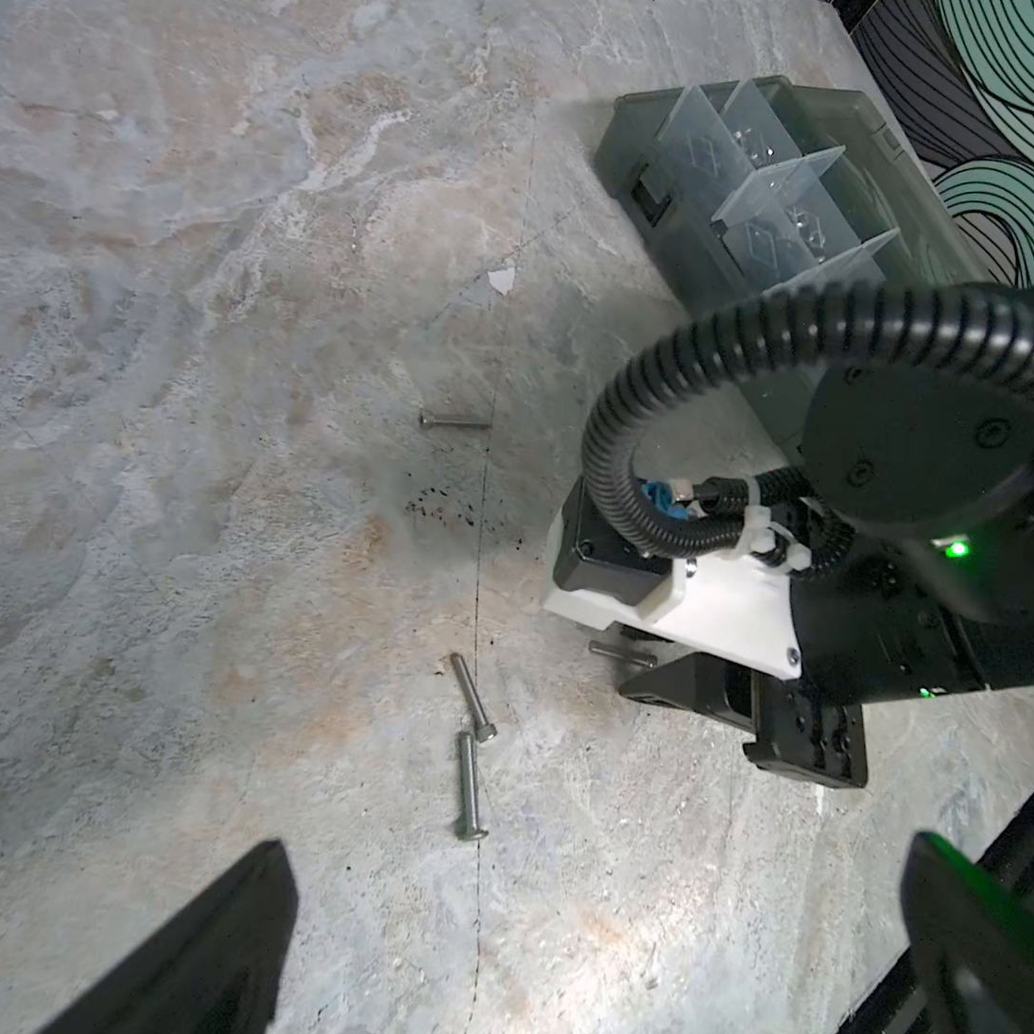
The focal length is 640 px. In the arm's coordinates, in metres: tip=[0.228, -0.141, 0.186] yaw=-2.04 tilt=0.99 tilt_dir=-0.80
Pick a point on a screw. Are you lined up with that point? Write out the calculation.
Screw: at (473, 829)
Where the gripper would land if it went straight down: (393, 836)
Error right in the image: about 0.029 m
Error up in the image: about 0.002 m
Image right, in the arm's axes = (cos(yaw), sin(yaw)) = (cos(-2.04), sin(-2.04)) = (-0.452, -0.892)
Image up, in the arm's axes = (-sin(yaw), cos(yaw)) = (0.892, -0.452)
Move = error right * image right + error up * image up = 0.029 * (-0.452, -0.892) + 0.002 * (0.892, -0.452) = (-0.011, -0.027) m
New position = tip + move = (0.228, -0.141) + (-0.011, -0.027) = (0.217, -0.168) m
Length of the move = sqrt((-0.011)^2 + (-0.027)^2) = 0.029 m
Lined up (within 0.02 m)? 0.029 >= 0.02, so no
